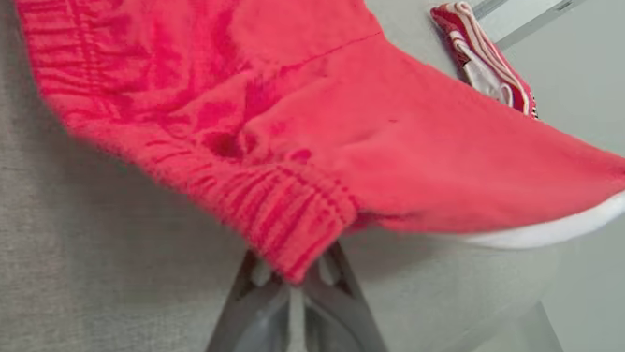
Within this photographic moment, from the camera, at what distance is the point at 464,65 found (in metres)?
0.488

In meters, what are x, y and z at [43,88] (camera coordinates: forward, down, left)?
(0.144, -0.028, 0.086)

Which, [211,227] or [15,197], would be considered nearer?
[15,197]

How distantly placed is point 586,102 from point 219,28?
1144mm

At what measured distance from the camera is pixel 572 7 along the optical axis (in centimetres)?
114.7

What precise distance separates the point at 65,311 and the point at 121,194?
0.149ft

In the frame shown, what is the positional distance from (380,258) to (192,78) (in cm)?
15.8

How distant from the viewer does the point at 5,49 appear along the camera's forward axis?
0.501 ft

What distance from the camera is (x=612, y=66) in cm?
105.9

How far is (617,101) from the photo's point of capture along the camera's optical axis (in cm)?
104.4

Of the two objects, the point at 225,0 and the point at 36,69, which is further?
the point at 225,0

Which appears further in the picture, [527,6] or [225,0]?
[527,6]

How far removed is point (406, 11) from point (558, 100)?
0.839m

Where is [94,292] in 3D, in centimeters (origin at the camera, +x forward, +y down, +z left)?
(15.1, 3.9, 7.4)

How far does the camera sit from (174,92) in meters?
0.158

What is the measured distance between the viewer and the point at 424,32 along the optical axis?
47.7cm

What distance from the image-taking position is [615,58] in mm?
1059
